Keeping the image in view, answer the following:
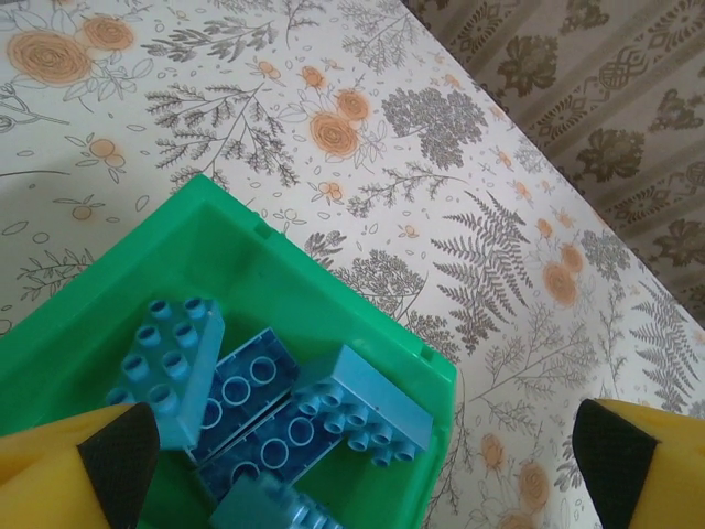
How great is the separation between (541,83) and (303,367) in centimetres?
44.8

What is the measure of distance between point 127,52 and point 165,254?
0.599ft

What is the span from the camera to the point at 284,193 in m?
0.286

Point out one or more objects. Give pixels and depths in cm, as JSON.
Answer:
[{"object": "green bin", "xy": [321, 299], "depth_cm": 18.3}]

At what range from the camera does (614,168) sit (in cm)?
49.5

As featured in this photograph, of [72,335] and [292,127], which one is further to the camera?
[292,127]

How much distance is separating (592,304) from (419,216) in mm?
194

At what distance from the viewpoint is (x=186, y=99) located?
280 millimetres

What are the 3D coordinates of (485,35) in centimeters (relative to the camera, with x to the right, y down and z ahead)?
(15.0, -26.6, 49.4)

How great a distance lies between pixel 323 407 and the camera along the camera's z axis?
19.9 centimetres

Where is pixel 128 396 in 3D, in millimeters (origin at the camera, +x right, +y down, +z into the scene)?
(-88, 50, 163)

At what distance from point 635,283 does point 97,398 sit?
18.95 inches

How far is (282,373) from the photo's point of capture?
211 mm

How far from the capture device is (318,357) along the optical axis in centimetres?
20.9

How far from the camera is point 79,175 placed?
22.9 cm

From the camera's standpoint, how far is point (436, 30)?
1.714 feet

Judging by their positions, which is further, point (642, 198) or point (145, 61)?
point (642, 198)

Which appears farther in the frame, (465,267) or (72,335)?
(465,267)
